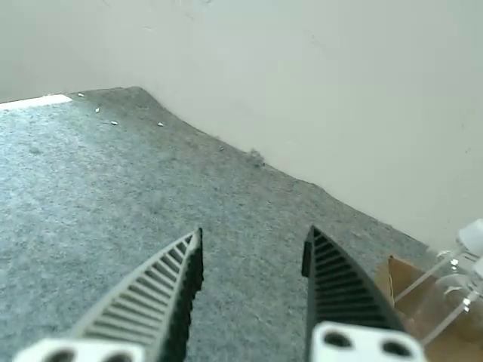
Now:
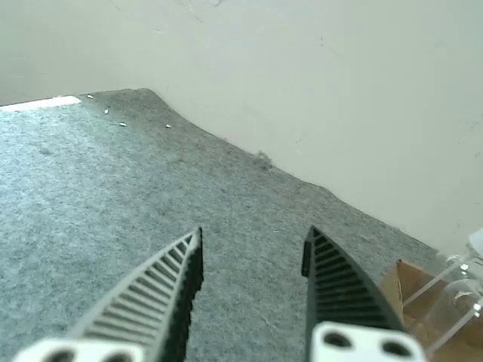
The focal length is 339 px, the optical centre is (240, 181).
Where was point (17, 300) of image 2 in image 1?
[7, 301]
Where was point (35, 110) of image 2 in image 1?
[24, 109]
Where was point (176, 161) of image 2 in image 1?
[168, 160]
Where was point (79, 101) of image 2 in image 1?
[70, 100]
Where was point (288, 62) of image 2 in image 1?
[280, 59]
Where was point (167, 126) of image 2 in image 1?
[160, 124]
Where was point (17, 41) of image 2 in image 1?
[7, 40]
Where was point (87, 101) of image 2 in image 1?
[78, 99]
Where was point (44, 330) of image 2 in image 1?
[34, 331]
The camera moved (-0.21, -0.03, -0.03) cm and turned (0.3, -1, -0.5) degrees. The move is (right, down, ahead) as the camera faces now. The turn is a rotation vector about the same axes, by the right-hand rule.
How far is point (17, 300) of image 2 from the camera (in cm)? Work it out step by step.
Match in image 1: (7, 301)
Lens distortion: small
Without the rotation = (7, 301) rotated by (-0.3, 1, 0.5) degrees = (14, 300)
Shift in x = 14 − 17 = -3 px, too small to triangulate
Estimated depth ≈ 22.7 cm
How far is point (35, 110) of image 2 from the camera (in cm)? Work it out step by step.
Match in image 1: (24, 109)
Lens distortion: small
Without the rotation = (24, 109) rotated by (-0.3, 1, 0.5) degrees = (33, 110)
Shift in x = 33 − 35 = -2 px, too small to triangulate
Estimated depth ≈ 44.5 cm
